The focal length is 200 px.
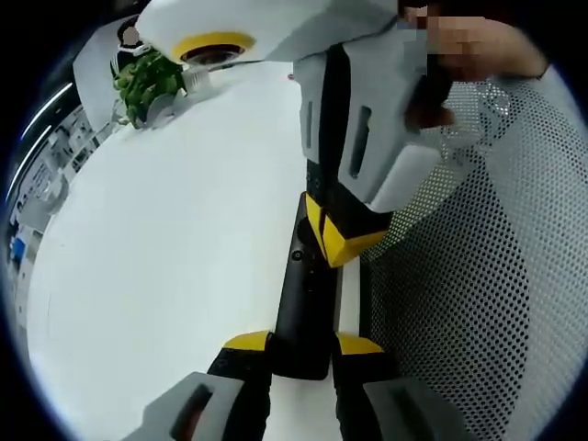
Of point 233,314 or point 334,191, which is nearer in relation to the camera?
point 334,191

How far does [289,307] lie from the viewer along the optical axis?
0.127m

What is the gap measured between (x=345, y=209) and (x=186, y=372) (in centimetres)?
16.4

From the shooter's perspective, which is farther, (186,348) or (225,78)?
(225,78)

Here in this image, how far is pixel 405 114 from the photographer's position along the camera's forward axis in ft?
0.132

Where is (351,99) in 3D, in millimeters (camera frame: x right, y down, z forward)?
(16, -47, 54)

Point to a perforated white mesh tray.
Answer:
[468, 257]

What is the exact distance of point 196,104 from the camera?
1.376 ft

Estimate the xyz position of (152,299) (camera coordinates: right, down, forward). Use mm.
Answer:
(-142, 59, 134)

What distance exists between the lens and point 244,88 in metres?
0.452

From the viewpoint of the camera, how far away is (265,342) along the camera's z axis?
8.4 cm

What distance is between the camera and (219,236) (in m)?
0.170

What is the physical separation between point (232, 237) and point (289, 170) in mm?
102

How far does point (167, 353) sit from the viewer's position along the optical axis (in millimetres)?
109

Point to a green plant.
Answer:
[147, 84]

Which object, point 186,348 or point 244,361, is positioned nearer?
point 244,361

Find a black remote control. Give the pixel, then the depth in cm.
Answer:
(308,294), 13.0 cm

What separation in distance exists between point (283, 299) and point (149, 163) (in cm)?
35.2

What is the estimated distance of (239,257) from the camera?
0.158 metres

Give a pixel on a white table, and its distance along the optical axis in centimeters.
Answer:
(165, 248), 16.3 centimeters

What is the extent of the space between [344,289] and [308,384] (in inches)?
3.03
